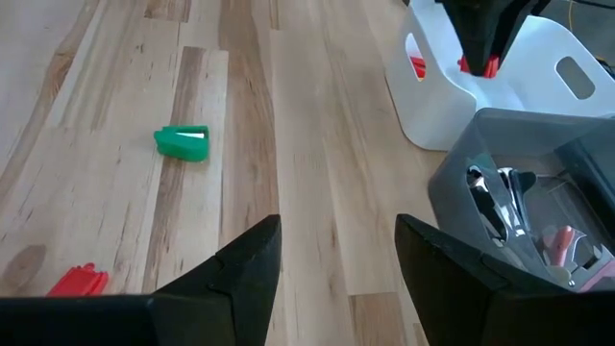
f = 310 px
For a straight-on approach to the small red stapler near x=78, y=282, what lateral and vertical repositioning does the gripper need first? 14.0 centimetres left / 5.9 centimetres down
Is the grey bin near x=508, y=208 right of the gripper or left of it? right
How should I move, left or right, to get my gripper in line with the small green stapler near x=183, y=142? left
Advance the TCP 3.2 centimetres along its approach direction: would it remain short of the grey bin? Write 1 for yes and 0 for no. 1
